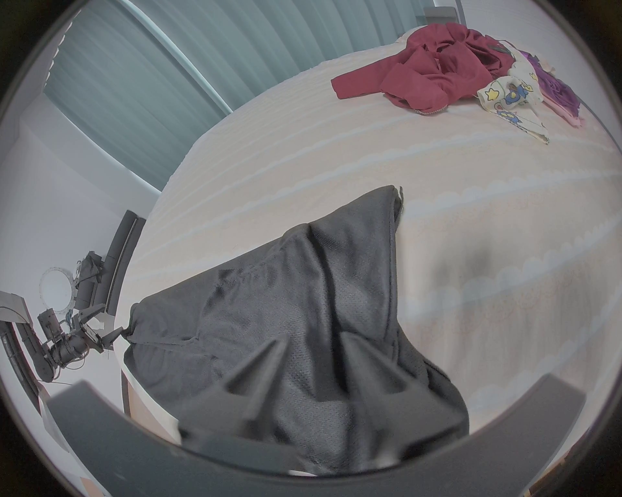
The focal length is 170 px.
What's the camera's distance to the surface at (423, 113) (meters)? Approx. 0.162 m
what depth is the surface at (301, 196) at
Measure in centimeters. Approx. 19.5 cm
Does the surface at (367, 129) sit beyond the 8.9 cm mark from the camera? Yes
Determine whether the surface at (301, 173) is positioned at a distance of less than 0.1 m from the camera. No
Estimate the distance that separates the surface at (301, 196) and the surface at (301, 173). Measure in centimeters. Approx. 4.3 cm
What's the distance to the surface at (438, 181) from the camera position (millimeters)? Approx. 128 mm
